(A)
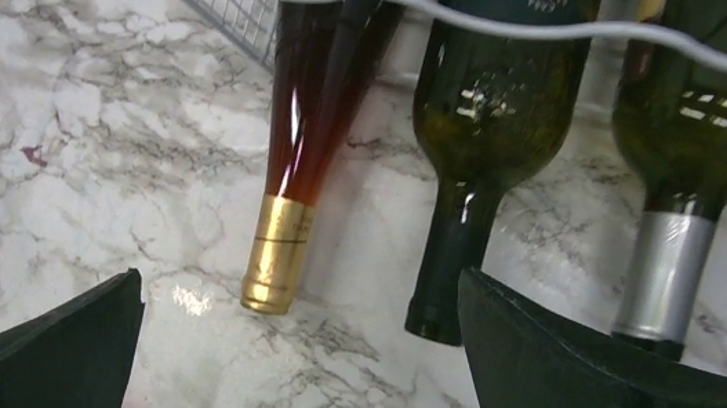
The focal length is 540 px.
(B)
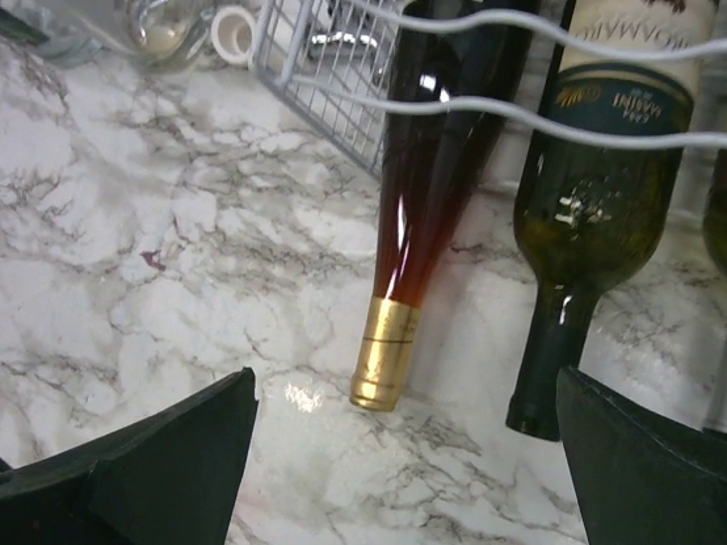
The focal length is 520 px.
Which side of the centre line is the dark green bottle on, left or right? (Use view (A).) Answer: Right.
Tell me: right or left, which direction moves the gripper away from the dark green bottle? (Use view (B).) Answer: Left.
